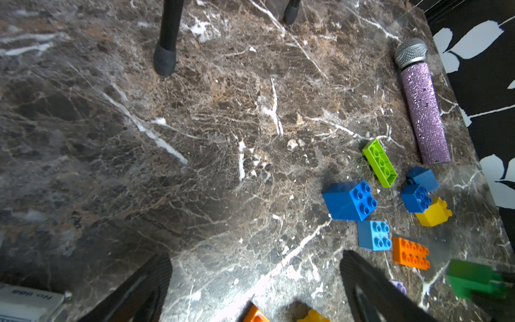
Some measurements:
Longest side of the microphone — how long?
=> I make the microphone about 232 mm.
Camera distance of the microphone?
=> I'd estimate 356 mm.
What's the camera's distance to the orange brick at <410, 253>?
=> Maybe 258 mm.
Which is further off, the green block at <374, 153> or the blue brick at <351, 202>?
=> The more distant is the green block.
